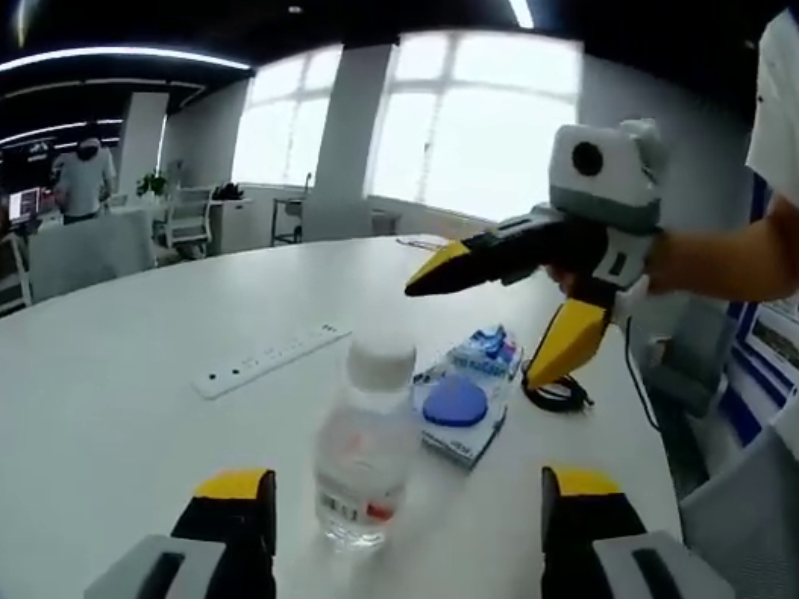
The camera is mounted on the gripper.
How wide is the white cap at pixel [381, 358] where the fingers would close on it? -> That'd be about 3.0 cm.
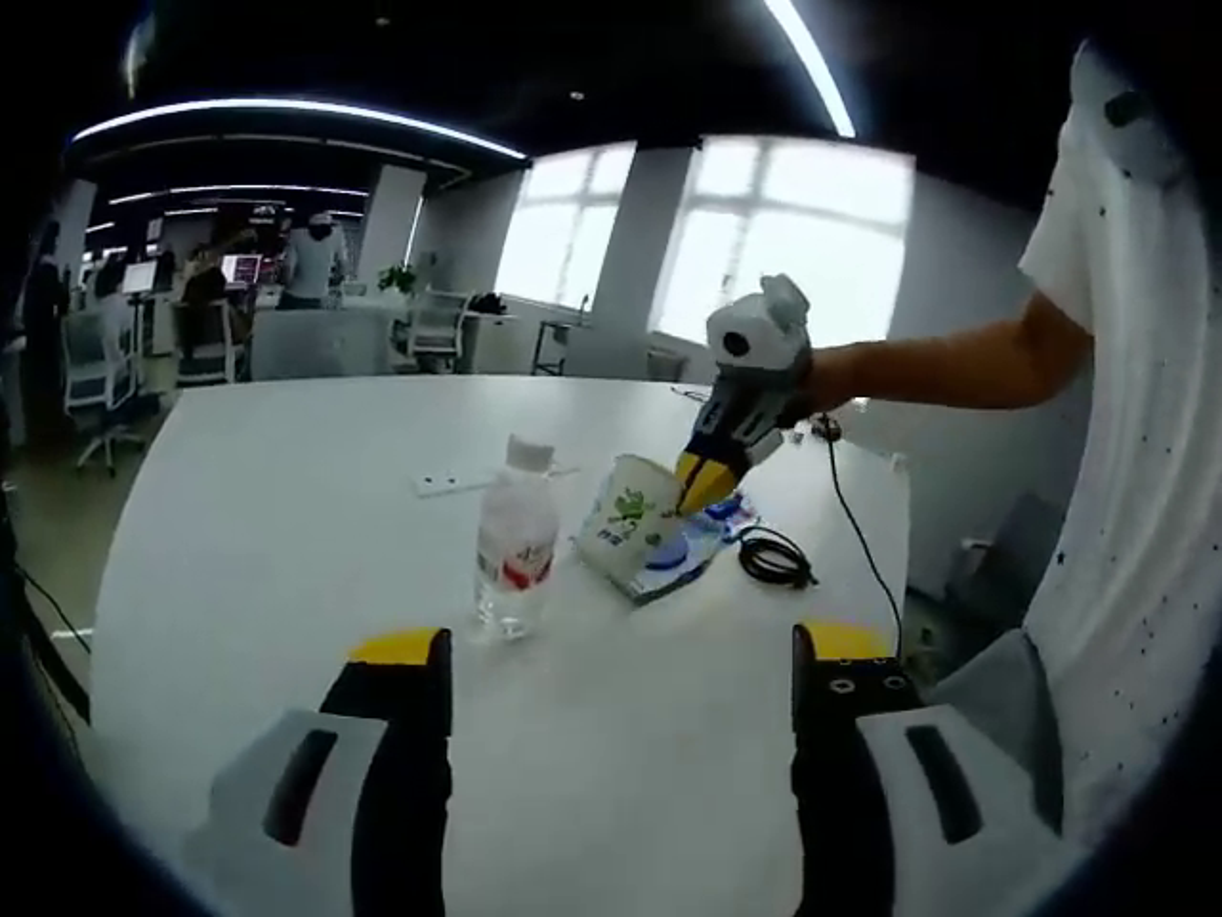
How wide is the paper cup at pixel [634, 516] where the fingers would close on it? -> That'd be about 6.1 cm.
